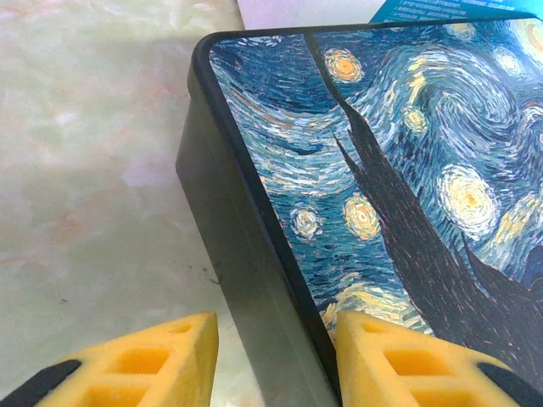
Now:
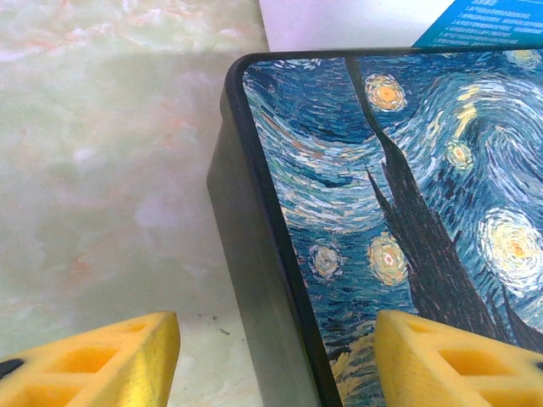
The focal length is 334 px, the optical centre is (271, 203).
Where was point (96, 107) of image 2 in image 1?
[75, 75]
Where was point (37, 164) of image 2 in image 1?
[18, 128]
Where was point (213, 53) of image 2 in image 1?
[188, 28]
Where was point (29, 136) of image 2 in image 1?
[7, 101]
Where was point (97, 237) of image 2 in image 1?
[84, 199]
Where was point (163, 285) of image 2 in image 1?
[152, 243]
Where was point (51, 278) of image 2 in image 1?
[39, 238]
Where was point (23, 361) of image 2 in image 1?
on the gripper
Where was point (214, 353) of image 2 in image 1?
[205, 304]
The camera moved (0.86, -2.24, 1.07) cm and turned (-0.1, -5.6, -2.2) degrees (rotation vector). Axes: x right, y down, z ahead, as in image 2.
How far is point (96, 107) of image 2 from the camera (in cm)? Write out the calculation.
Same point in image 1: (75, 75)
Lens distortion: small
Without the rotation = (75, 75) rotated by (0.1, 5.6, 2.2) degrees = (121, 74)
Parallax in y = 74 − 107 = -33 px
Pixels from centre = 74 − 203 = -129 px
Depth = (focal length × move down − pixels from centre × move ahead) / parallax = (334 × (-2.24) − (-129) × 1.07) / (-33) = (-748.16 − (-138.03)) / (-33) = -610.13 / (-33) = 18.5 cm
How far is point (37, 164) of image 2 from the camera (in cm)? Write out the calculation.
Same point in image 1: (18, 128)
Lens distortion: small
Without the rotation = (18, 128) rotated by (0.1, 5.6, 2.2) degrees = (69, 124)
Parallax in y = 124 − 164 = -40 px
Pixels from centre = 124 − 203 = -79 px
Depth = (focal length × move down − pixels from centre × move ahead) / parallax = (334 × (-2.24) − (-79) × 1.07) / (-40) = (-748.16 − (-84.53)) / (-40) = -663.63 / (-40) = 16.6 cm
